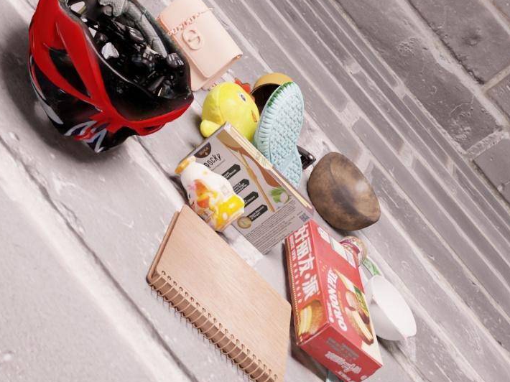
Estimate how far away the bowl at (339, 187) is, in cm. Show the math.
Opposite edges: (317, 161), (369, 225)
True span ~ 16.3 cm
Apparent span = sqrt((369 - 317)**2 + (225 - 161)**2) = 82 px
Focal length ~ 660 px
Distance = focal length * true span / apparent span = 660 * 16.3 / 82 = 131.2 cm
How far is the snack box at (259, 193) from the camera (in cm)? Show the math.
Opposite edges: (200, 143), (290, 233)
True span ~ 18.6 cm
Apparent span = sqrt((290 - 200)**2 + (233 - 143)**2) = 127 px
Distance = focal length * true span / apparent span = 660 * 18.6 / 127 = 96.7 cm
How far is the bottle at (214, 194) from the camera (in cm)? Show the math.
Opposite edges: (179, 163), (236, 219)
True span ~ 11.1 cm
Apparent span = sqrt((236 - 179)**2 + (219 - 163)**2) = 80 px
Distance = focal length * true span / apparent span = 660 * 11.1 / 80 = 91.6 cm
